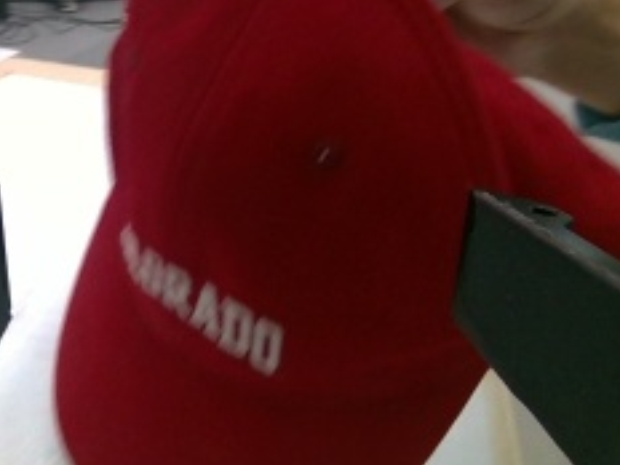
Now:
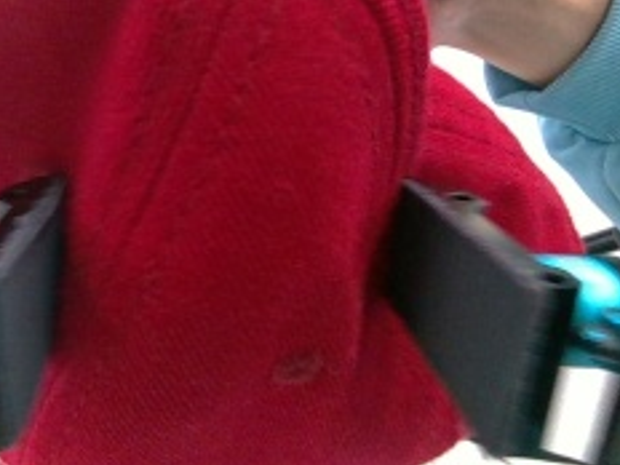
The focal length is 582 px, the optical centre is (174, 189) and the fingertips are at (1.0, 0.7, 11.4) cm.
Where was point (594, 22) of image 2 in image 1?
out of view
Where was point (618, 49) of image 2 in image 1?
out of view
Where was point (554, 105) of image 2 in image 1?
out of view
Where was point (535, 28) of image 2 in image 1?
[607, 64]
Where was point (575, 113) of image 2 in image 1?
out of view
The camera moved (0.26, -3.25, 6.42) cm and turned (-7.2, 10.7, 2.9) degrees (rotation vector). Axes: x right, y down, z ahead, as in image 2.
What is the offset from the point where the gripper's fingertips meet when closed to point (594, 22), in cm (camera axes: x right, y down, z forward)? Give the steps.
Same point in image 1: out of view, so can't triangulate
Depth ≈ 22.4 cm
Right of the camera ≈ 16.4 cm
Down from the camera ≈ -6.5 cm
Offset = (right, down, depth) - fingertips = (16.4, -6.5, 22.4) - (1.0, 0.7, 11.4) = (15.4, -7.2, 11.0) cm
Is that point where the fingertips would close? no
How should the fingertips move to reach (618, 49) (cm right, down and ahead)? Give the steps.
Same point in image 1: out of view, so can't triangulate
Depth ≈ 22.4 cm
Right of the camera ≈ 17.3 cm
Down from the camera ≈ -5.5 cm
Offset = (right, down, depth) - fingertips = (17.3, -5.5, 22.4) - (1.0, 0.7, 11.4) = (16.3, -6.2, 11.0) cm
Is that point where the fingertips would close? no
